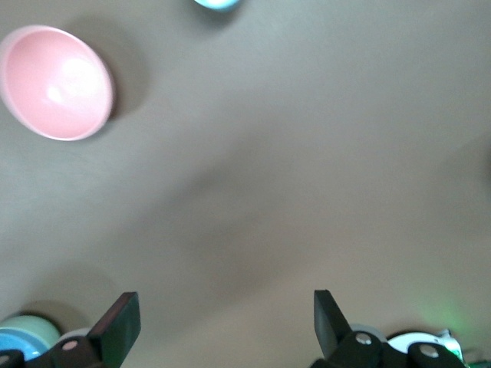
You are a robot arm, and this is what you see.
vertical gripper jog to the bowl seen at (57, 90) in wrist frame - 162 mm up
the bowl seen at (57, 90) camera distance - 406 mm
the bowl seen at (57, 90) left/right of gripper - left
